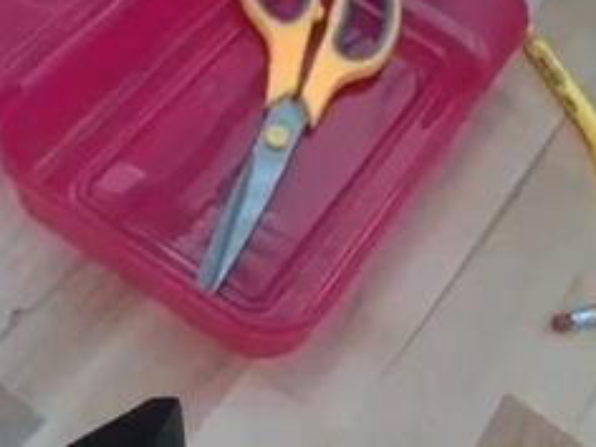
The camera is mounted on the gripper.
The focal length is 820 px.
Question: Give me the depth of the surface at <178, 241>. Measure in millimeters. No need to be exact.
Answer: around 325 millimetres

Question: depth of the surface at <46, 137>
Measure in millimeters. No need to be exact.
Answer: around 330 millimetres

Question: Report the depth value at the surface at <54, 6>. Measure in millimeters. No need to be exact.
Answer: around 367 millimetres

